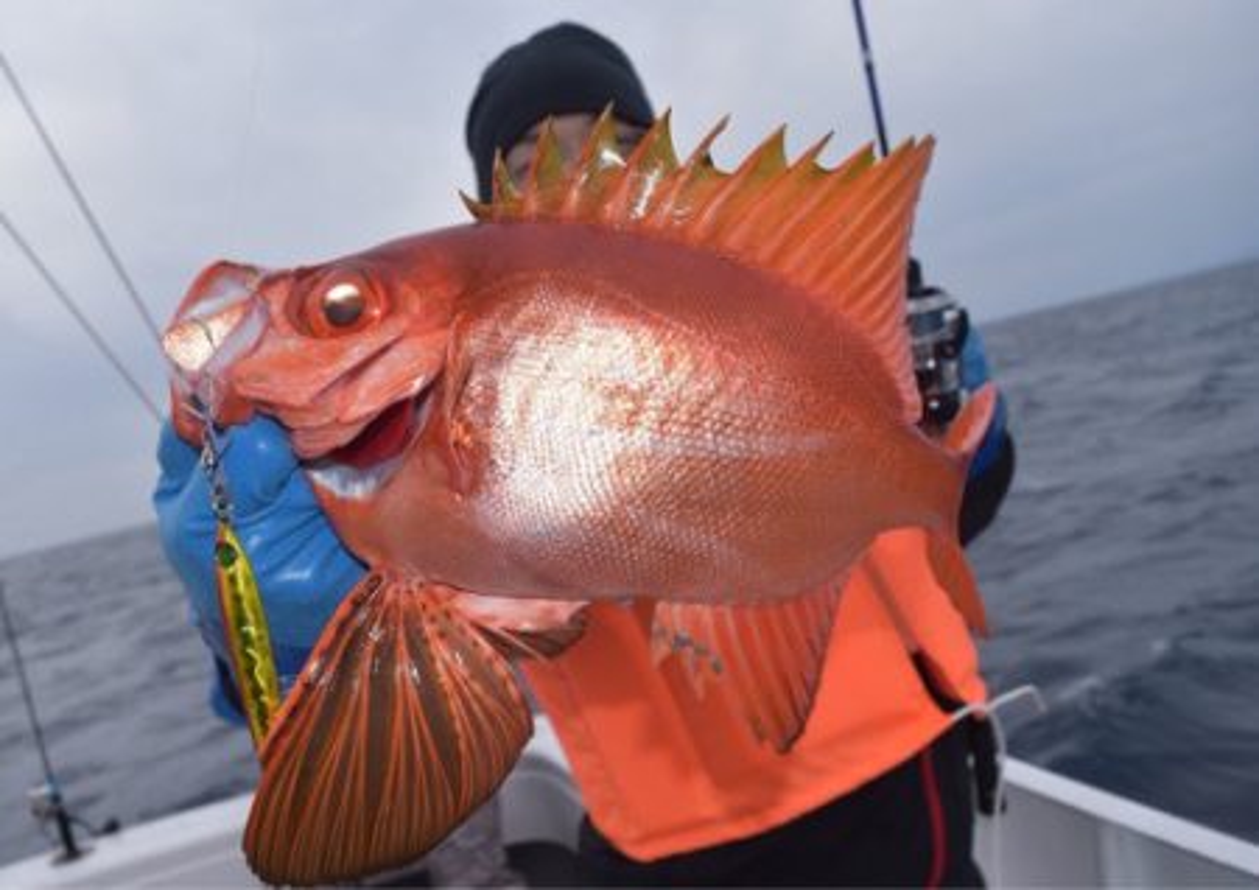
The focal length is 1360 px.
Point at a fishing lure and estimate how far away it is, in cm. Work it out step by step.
Location: (242, 605)
Opposite edges: (208, 424), (261, 745)
Span in pixels = √((261 - 208)² + (745 - 424)²) = 325 px
True span ≈ 11.3 cm
Distance from the camera = focal length · true span / span in pixels = 1360 · 11.3 / 325 = 47.3 cm
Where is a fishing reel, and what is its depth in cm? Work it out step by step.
Location: (935, 348)
Opposite edges: (916, 261), (944, 426)
Span in pixels = √((944 - 916)² + (426 - 261)²) = 167 px
True span ≈ 10.2 cm
Distance from the camera = focal length · true span / span in pixels = 1360 · 10.2 / 167 = 83.1 cm
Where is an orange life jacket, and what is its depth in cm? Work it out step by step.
Location: (712, 754)
Opposite edges: (577, 771), (969, 647)
Span in pixels = √((969 - 577)² + (771 - 647)²) = 411 px
True span ≈ 25.8 cm
Distance from the camera = focal length · true span / span in pixels = 1360 · 25.8 / 411 = 85.4 cm
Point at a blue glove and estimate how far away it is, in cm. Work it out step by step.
Location: (264, 538)
Opposite edges: (169, 424), (300, 670)
Span in pixels = √((300 - 169)² + (670 - 424)²) = 279 px
True span ≈ 12.4 cm
Distance from the camera = focal length · true span / span in pixels = 1360 · 12.4 / 279 = 60.4 cm
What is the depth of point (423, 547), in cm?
46.3
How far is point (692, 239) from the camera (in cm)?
48.9
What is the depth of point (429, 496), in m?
0.458
